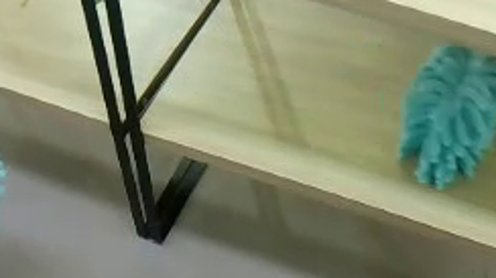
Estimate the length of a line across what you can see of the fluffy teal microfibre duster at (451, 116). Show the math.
Actual size ≈ 6.7 cm
Edge pixels: (407, 99), (494, 134)
Size in pixels = √((494 - 407)² + (134 - 99)²) = 94 px
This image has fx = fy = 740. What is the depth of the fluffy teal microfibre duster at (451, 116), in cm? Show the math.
Depth = focal length × actual size / size in pixels = 740 × 6.7 / 94 = 52.7 cm
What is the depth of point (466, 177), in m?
0.522
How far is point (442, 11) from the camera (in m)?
0.358
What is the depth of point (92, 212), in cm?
69.9
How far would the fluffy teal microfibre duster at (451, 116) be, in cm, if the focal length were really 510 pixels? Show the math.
Depth = focal length × actual size / size in pixels = 510 × 6.7 / 94 = 36.4 cm
